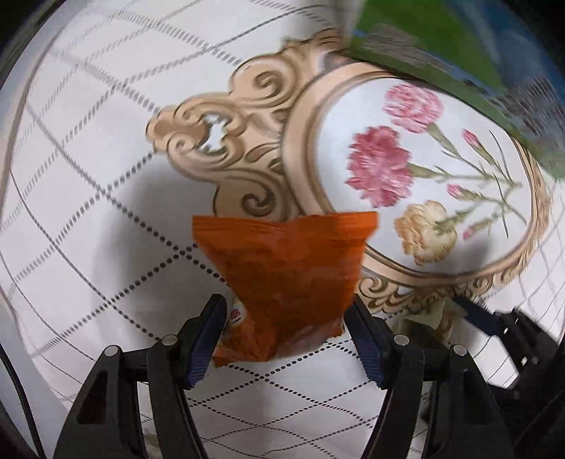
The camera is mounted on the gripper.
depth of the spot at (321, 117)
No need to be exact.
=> 11 cm
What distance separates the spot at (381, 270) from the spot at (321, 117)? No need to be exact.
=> 11 cm
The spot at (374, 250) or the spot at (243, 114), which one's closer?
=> the spot at (243, 114)
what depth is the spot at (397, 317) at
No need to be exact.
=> 14 cm
